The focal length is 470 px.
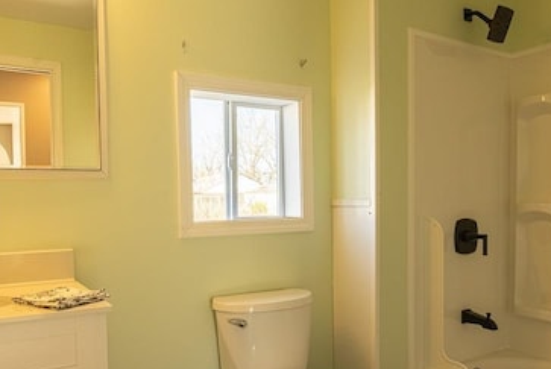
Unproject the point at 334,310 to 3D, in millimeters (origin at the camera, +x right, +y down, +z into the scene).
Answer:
(276, 603, 2211)

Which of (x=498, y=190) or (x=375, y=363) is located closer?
(x=375, y=363)

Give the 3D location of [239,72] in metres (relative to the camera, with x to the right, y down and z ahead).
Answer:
(-0.16, -0.46, 1.99)

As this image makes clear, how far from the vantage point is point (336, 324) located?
220 cm

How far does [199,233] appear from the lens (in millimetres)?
1843

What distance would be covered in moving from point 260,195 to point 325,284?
0.52 m

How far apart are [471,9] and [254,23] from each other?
114 cm

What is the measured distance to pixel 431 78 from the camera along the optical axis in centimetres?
230

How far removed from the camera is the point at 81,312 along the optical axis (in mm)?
1154

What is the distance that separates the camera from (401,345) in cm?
211

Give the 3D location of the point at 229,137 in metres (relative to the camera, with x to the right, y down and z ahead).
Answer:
(-0.21, -0.20, 2.09)

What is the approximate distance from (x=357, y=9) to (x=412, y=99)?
1.51 ft

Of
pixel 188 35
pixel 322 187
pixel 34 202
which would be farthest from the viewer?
pixel 322 187

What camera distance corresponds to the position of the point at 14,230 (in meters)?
1.48

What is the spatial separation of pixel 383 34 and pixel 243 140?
740 millimetres

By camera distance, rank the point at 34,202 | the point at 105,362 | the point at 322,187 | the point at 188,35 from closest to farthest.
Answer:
the point at 105,362, the point at 34,202, the point at 188,35, the point at 322,187

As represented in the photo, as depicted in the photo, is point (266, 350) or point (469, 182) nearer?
point (266, 350)

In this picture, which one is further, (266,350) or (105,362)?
(266,350)

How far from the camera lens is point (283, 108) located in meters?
2.22

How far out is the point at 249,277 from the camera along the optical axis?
1.97 meters

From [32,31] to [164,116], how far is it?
1.74 feet

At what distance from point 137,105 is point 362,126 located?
3.15ft

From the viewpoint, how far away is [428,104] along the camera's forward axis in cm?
228
